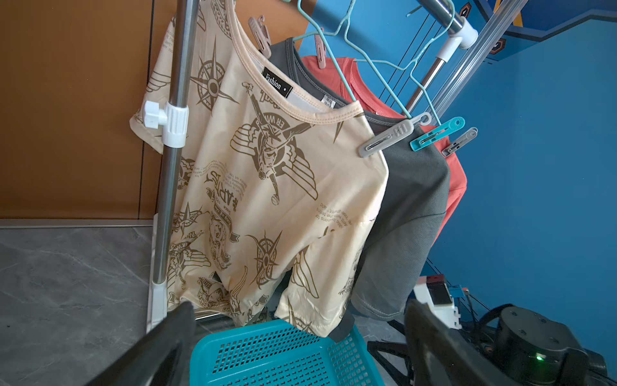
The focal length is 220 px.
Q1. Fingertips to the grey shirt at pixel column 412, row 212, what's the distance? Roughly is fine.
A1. 11 inches

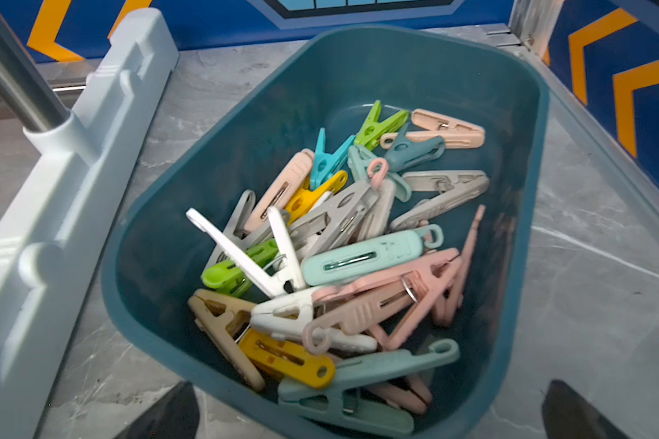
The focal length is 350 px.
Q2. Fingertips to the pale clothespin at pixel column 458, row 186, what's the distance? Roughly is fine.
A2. 6 inches

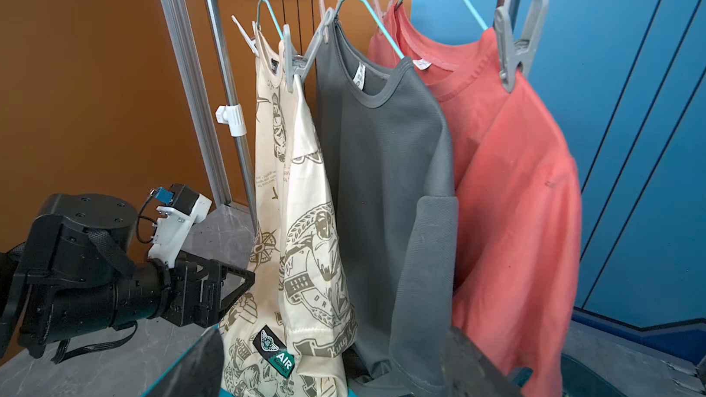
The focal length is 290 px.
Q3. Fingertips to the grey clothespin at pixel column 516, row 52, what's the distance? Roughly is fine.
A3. 8 inches

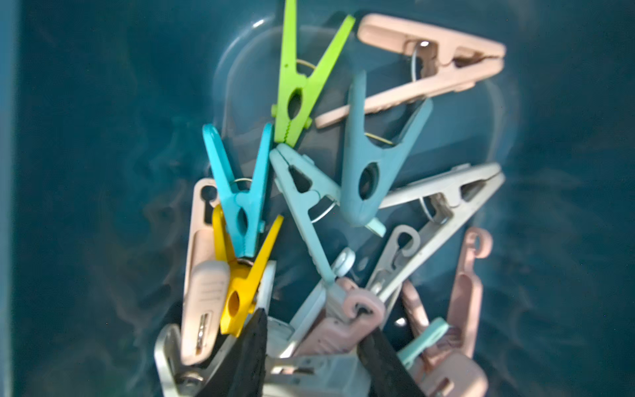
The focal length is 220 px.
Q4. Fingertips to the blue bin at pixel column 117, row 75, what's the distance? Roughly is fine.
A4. 4 inches

